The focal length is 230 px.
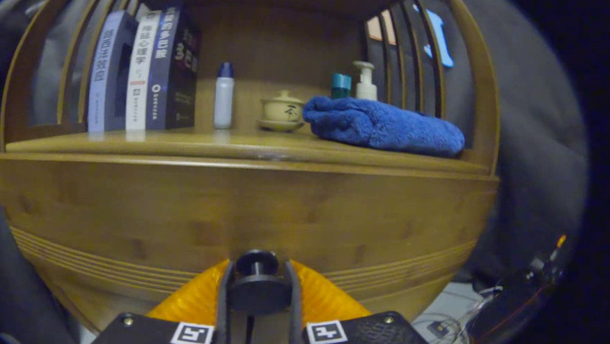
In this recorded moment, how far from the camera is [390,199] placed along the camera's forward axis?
5.97 inches

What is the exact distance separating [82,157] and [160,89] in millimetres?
220

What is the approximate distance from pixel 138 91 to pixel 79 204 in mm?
244

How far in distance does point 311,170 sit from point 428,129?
16.9cm

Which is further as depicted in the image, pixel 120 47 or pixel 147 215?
pixel 120 47

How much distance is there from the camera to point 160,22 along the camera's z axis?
22.7 cm

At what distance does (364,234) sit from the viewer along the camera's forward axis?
0.154 m

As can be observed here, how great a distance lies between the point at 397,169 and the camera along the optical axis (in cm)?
15.1

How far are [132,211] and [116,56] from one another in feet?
1.018

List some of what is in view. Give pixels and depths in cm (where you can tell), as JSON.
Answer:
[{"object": "saucer", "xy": [282, 126], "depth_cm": 37.2}, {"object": "pump bottle", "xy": [365, 81], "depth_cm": 43.5}, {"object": "countertop", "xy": [200, 144]}, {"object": "blue cap", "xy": [226, 70], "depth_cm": 34.0}, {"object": "folded blue towel", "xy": [384, 124], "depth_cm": 20.1}, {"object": "round dark knob", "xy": [257, 282], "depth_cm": 10.3}]

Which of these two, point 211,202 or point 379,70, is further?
point 379,70

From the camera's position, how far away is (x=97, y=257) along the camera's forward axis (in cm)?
10.5

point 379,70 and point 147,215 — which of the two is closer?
point 147,215

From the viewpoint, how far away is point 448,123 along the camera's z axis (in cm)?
24.2

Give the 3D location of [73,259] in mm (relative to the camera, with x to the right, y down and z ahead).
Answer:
(-184, 84, 98)

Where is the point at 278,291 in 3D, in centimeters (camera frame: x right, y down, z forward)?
(-1.1, 7.2, 10.5)

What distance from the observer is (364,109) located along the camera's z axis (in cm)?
21.2

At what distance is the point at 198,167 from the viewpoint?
0.114m
